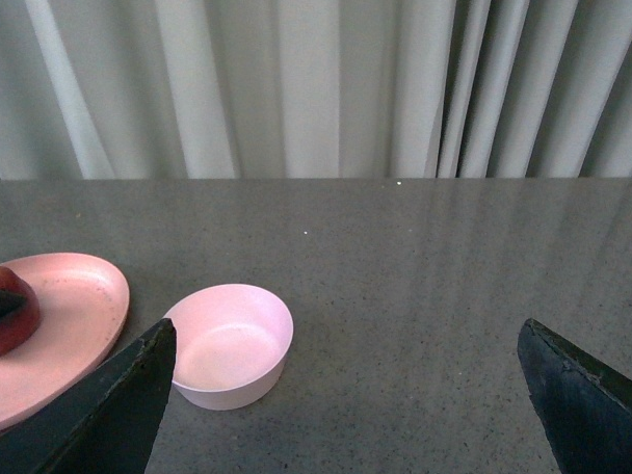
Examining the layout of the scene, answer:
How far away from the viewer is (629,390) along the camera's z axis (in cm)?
7.4

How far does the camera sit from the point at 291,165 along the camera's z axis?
71.9 cm

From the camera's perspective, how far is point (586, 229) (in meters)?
0.586

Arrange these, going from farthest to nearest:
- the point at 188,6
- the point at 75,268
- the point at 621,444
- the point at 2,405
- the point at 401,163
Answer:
the point at 401,163 > the point at 188,6 > the point at 75,268 > the point at 2,405 > the point at 621,444

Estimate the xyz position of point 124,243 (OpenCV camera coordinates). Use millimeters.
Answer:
(-261, 9, 560)

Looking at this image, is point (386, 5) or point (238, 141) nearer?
point (386, 5)

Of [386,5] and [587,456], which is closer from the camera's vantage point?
[587,456]

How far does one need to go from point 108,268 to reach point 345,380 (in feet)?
0.973

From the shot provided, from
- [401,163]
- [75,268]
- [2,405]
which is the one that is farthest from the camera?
[401,163]

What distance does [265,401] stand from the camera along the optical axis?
1.157 feet

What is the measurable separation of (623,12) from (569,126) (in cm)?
16.2

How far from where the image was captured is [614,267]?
20.05 inches

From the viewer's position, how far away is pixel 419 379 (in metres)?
0.372

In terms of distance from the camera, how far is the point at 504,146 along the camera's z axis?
68.4 cm

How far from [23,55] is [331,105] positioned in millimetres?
484

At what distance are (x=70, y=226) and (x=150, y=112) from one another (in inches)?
8.99

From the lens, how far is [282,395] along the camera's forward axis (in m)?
0.358

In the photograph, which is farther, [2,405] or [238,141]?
[238,141]

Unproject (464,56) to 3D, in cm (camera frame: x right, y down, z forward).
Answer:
(21.1, -25.7, 58.7)

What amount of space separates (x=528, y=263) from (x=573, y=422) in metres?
0.486

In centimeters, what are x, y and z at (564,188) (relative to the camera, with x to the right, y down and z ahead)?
(42.1, -8.2, 69.7)

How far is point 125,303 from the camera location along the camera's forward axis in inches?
16.93

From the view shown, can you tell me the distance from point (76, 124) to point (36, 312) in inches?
15.17
